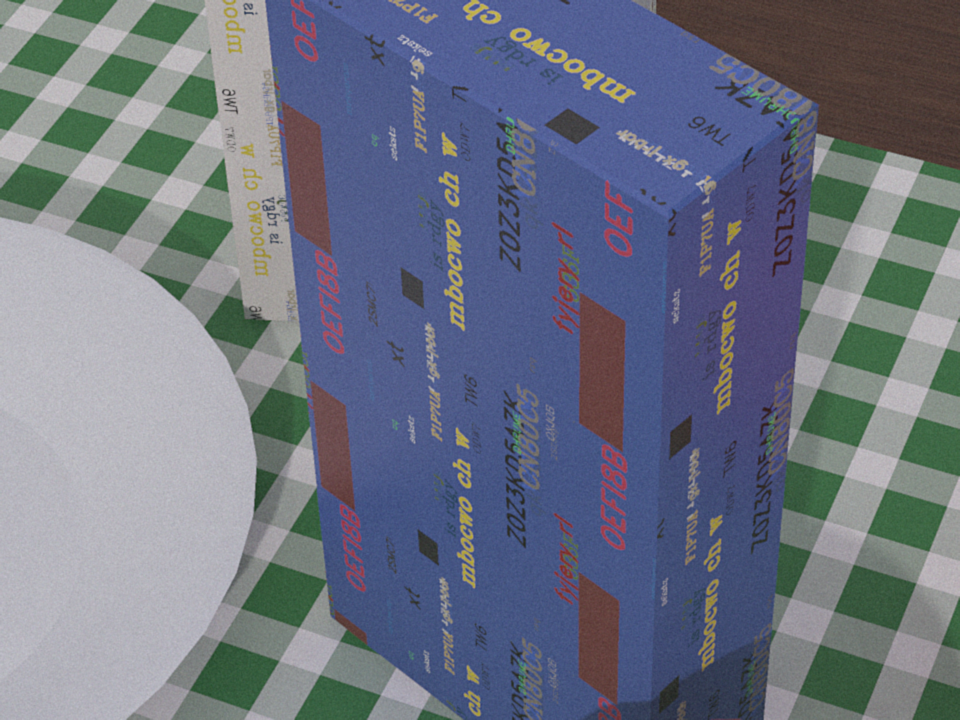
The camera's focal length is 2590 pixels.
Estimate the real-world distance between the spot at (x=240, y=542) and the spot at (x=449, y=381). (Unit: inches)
3.9 in

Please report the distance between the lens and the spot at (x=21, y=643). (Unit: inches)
22.1 in

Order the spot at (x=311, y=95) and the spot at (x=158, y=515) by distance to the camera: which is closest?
The spot at (x=311, y=95)

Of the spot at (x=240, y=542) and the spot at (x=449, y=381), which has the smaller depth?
The spot at (x=449, y=381)

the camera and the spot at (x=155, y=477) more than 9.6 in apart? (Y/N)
Y

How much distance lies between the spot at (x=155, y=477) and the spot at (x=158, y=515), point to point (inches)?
0.5 in

